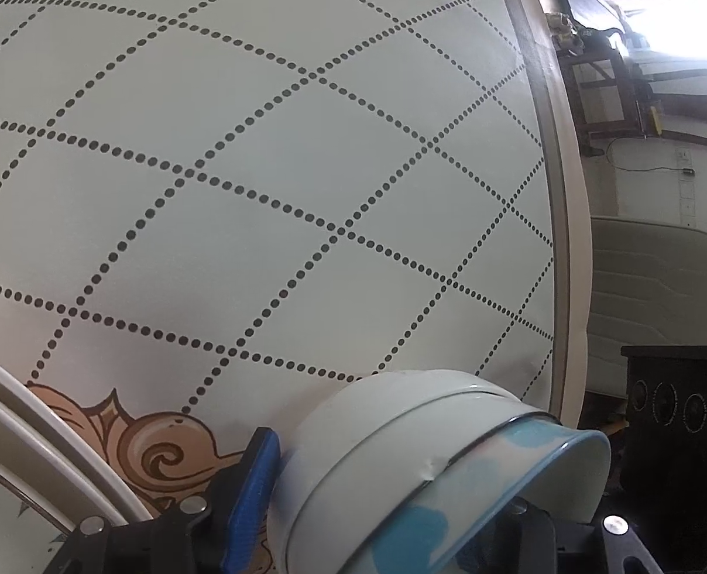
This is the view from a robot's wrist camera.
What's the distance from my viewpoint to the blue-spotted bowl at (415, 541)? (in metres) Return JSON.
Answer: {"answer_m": 0.056}
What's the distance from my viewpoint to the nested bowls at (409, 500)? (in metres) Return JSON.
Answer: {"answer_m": 0.063}
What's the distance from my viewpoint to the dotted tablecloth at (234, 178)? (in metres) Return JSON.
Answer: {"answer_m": 0.120}
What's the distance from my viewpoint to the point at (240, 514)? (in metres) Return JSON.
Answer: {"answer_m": 0.071}
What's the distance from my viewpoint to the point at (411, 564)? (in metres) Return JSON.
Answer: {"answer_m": 0.052}
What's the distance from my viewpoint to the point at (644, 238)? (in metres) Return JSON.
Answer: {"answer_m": 0.524}
